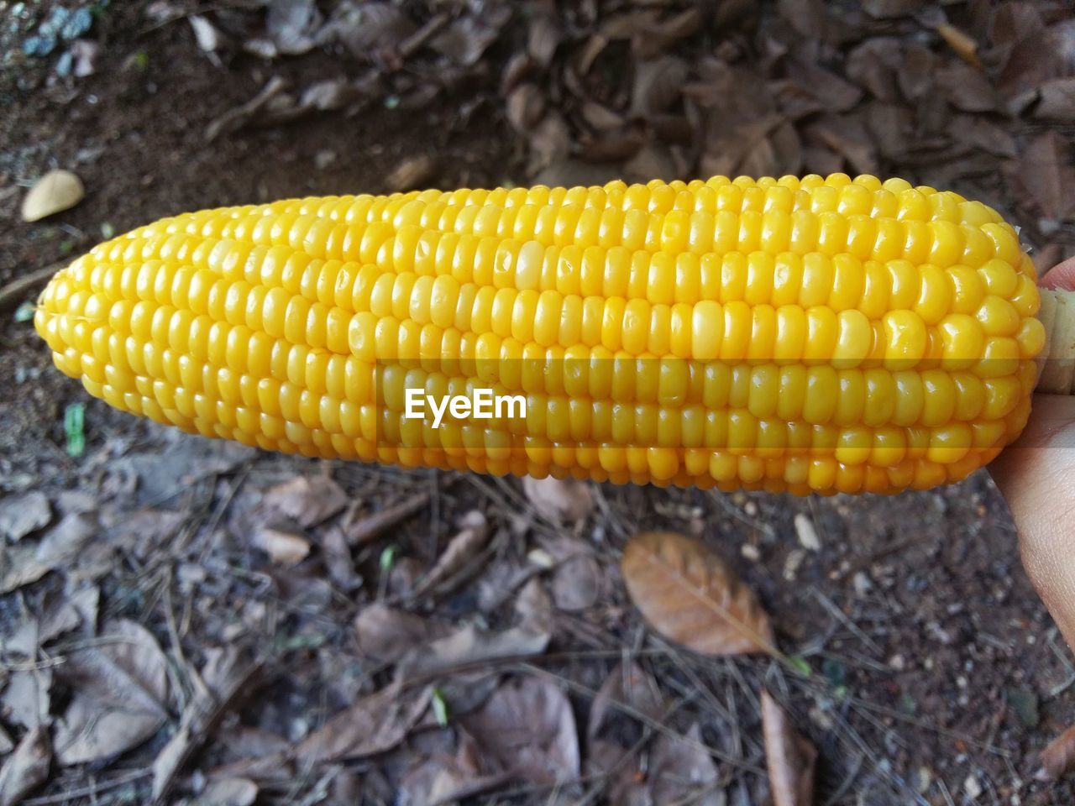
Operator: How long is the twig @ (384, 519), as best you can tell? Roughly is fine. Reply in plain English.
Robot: The true length of the twig @ (384, 519), not its pixel size, is 1 in.
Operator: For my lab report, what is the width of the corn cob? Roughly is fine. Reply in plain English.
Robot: Edge to edge, the corn cob spans 2 in.
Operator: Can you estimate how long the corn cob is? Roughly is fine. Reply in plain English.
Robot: The longest side of the corn cob is approximately 8 in.
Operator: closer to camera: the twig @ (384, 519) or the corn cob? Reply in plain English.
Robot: The twig @ (384, 519) and the corn cob differ in depth, and the closer of them is the corn cob.
